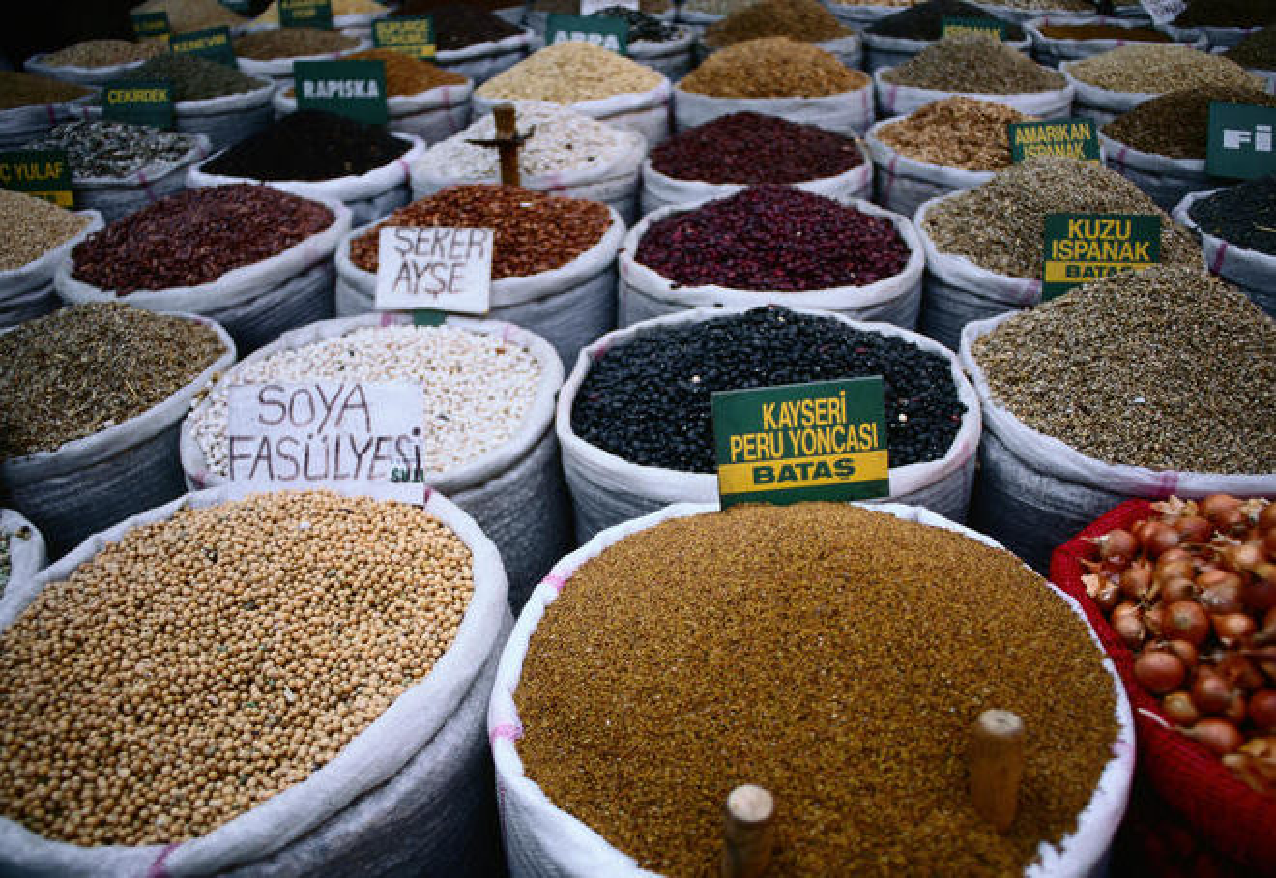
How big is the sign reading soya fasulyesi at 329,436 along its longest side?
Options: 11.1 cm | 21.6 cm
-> 21.6 cm
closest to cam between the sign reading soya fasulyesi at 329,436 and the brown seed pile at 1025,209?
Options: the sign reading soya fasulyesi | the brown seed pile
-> the sign reading soya fasulyesi
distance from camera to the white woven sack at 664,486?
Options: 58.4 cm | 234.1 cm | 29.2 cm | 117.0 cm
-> 117.0 cm
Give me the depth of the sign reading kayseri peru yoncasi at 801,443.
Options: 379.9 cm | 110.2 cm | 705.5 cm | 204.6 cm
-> 110.2 cm
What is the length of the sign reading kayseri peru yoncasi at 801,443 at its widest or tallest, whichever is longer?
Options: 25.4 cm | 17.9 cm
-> 17.9 cm
